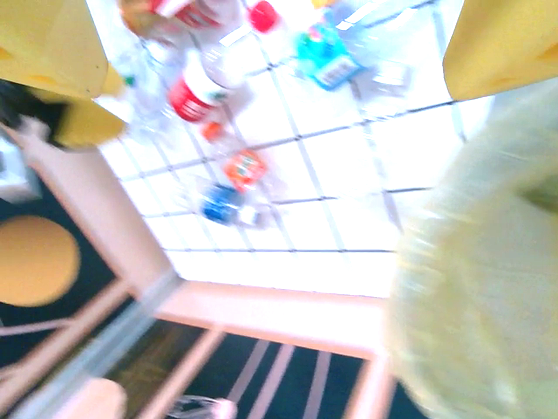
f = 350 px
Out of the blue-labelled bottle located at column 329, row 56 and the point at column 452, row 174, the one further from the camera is the blue-labelled bottle located at column 329, row 56.
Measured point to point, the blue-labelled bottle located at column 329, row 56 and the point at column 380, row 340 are 0.406 m apart.
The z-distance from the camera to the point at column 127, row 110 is 0.633 m.
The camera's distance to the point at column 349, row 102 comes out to 0.418 m.
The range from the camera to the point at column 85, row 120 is 0.336 m.
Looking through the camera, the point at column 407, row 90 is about 0.377 m away.
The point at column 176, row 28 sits 0.409 m from the camera.
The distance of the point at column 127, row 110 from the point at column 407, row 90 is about 0.495 m.
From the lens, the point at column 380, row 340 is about 0.516 m away.
